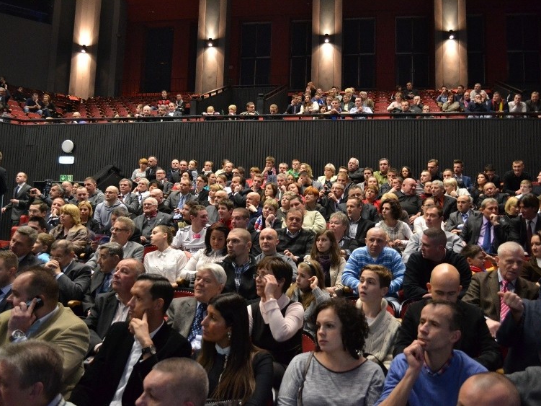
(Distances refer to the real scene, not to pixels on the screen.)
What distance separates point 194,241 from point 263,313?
2.83 metres

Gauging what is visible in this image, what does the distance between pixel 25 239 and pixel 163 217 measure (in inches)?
96.0

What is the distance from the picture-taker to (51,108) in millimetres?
14014

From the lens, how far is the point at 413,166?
1013cm

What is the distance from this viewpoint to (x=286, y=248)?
5427 millimetres

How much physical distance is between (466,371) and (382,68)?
15.1m

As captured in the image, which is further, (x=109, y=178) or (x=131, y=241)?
(x=109, y=178)

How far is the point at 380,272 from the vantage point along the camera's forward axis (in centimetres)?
335

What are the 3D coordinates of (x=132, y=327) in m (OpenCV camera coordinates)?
(-0.67, 0.60, 2.76)

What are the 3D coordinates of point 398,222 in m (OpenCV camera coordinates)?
(1.28, 0.19, 5.73)

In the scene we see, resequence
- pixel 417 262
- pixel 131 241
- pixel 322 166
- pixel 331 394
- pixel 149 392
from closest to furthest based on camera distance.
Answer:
pixel 149 392, pixel 331 394, pixel 417 262, pixel 131 241, pixel 322 166

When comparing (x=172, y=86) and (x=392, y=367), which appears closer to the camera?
(x=392, y=367)

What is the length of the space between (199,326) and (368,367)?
3.87 feet

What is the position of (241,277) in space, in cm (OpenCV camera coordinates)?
(-21, 54, 413)

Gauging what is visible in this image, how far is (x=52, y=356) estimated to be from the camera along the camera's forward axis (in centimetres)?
214

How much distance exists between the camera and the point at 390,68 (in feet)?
54.5

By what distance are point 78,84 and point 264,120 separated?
8.00 metres

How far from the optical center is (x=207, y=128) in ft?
36.5

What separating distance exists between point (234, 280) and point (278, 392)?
59.0 inches

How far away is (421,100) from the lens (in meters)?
13.1

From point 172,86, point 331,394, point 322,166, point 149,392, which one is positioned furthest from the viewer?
point 172,86

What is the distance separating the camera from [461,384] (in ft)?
8.10

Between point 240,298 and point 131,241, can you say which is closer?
point 240,298
